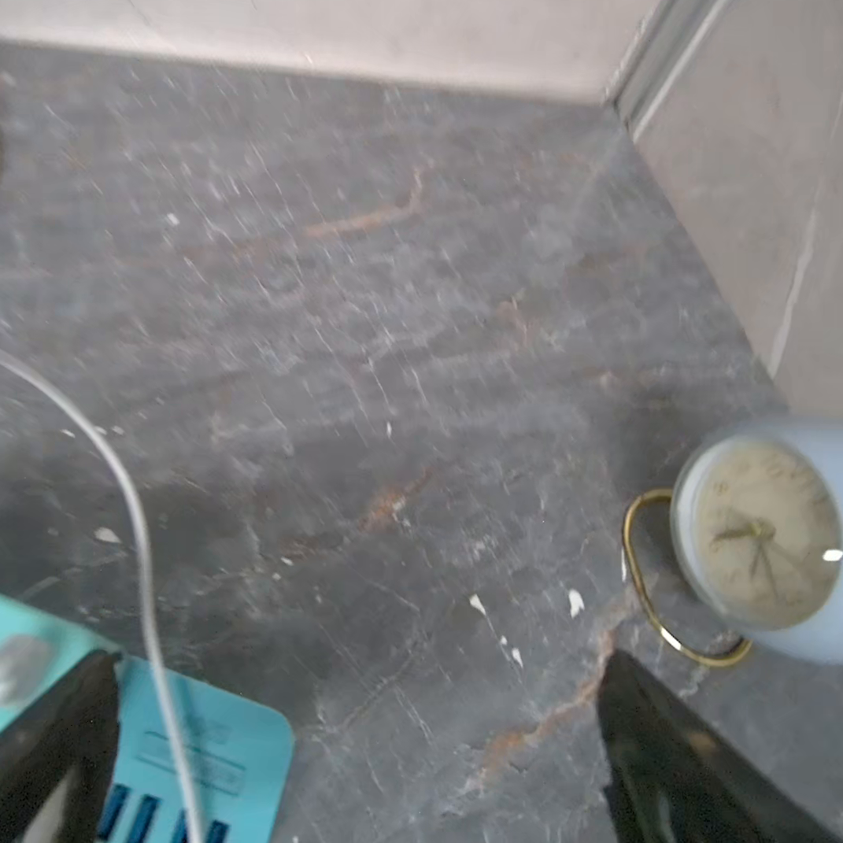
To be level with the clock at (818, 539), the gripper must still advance 90 millimetres.
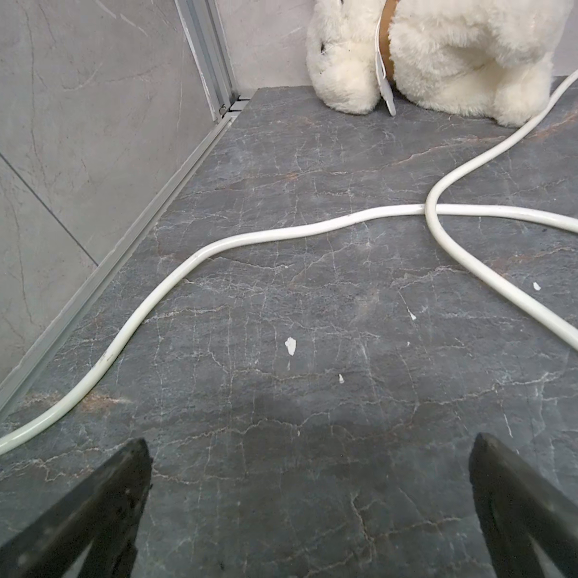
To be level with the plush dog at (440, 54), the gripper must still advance 251 millimetres.
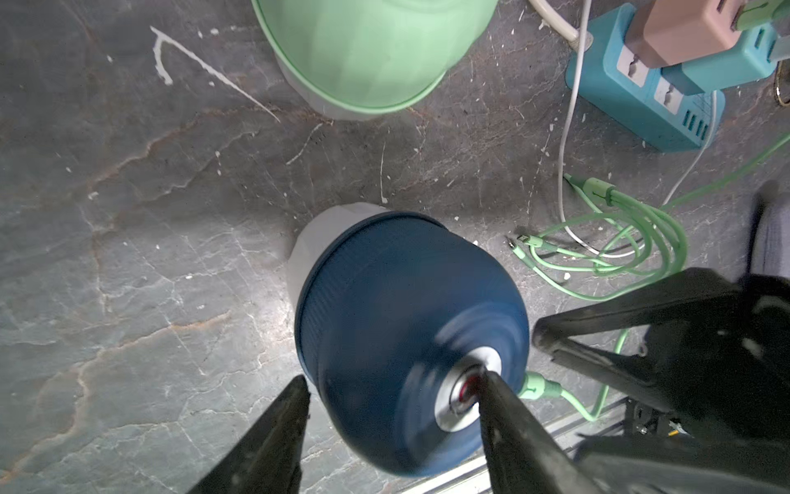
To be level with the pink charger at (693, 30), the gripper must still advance 148 millimetres.
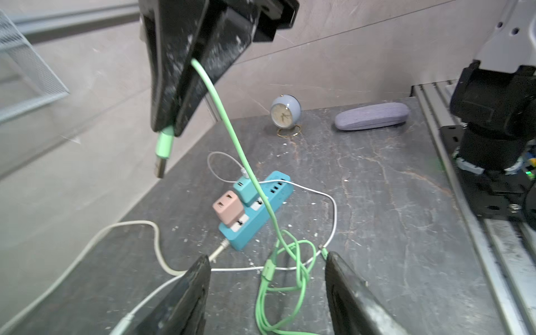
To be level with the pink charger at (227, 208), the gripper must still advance 180 millimetres.
